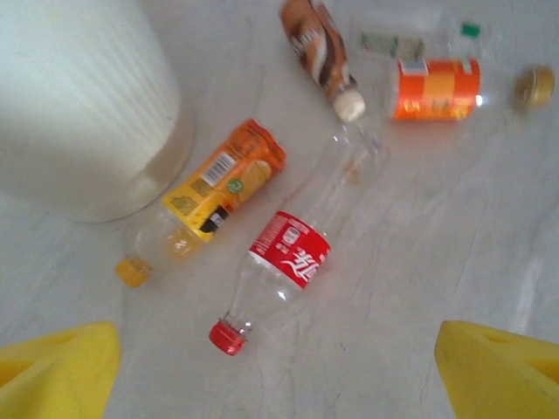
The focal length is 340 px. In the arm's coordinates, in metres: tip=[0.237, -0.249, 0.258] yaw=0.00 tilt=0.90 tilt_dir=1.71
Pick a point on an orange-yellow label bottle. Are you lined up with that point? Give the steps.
Orange-yellow label bottle: pixel (223, 192)
Spot straight below the gripper: (323, 361)
Offset right in the picture ≈ -0.083 m
Offset up in the picture ≈ 0.148 m
Picture right, in the arm's axes = (cos(yaw), sin(yaw)) = (cos(0.00), sin(0.00)) = (1.000, 0.000)
Picture up, in the arm's axes = (-sin(yaw), cos(yaw)) = (0.000, 1.000)
Move = offset right × picture right + offset up × picture up = -0.083 × (1.000, 0.000) + 0.148 × (0.000, 1.000) = (-0.083, 0.148) m
Target = tip + move = (0.237, -0.249) + (-0.083, 0.148) = (0.154, -0.101) m
Length of the move = √((-0.083)² + 0.148²) = 0.170 m
Lined up (within 0.02 m)? 0.170 ≥ 0.02, so no
